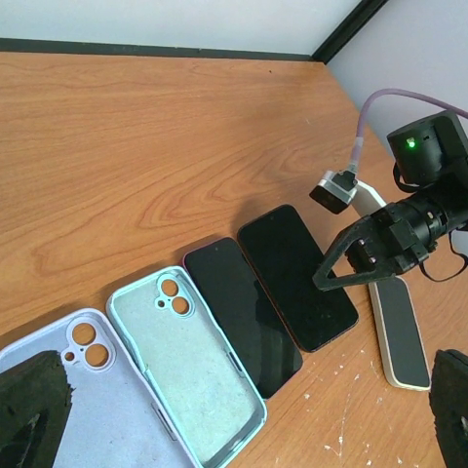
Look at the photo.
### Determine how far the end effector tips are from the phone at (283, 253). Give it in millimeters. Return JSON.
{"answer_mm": 322}

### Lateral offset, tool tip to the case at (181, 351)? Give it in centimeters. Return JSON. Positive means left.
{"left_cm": 5.2}

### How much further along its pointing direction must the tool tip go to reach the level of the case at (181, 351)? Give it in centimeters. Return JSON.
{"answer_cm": 16.4}

